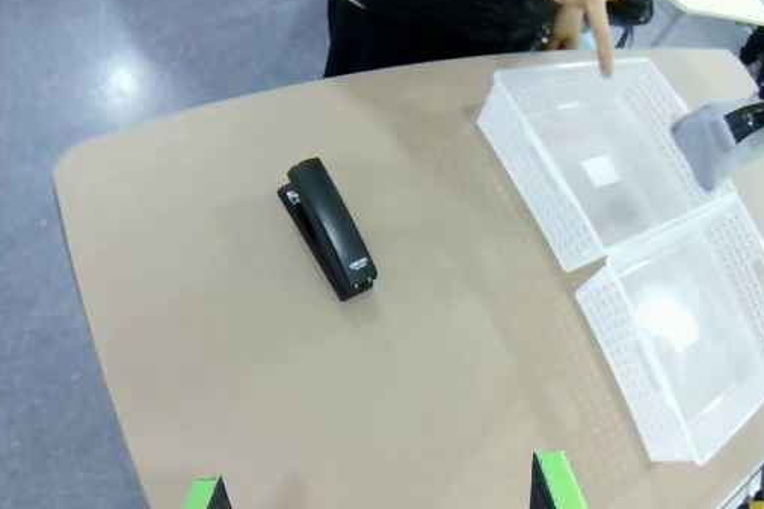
What's your best estimate of how long the black stapler at pixel <310, 195> is? Answer: That's around 4.7 inches.
The black stapler at pixel <310, 195> — depth? Answer: Approximately 17.2 inches.
